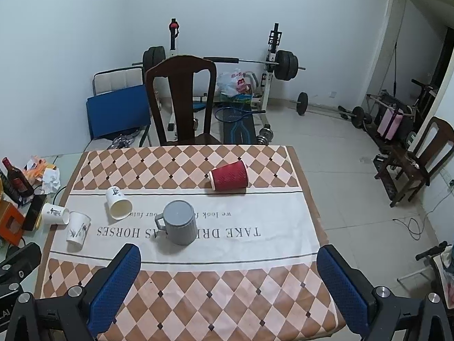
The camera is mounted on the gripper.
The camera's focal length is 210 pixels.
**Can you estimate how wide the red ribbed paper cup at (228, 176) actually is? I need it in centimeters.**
7.4cm

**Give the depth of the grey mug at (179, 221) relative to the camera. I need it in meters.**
0.479m

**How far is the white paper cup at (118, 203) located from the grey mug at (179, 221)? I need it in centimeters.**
21.4cm

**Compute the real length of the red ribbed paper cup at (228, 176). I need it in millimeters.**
110mm

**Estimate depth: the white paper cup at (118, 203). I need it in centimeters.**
54.8cm

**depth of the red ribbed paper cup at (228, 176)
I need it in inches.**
24.7in

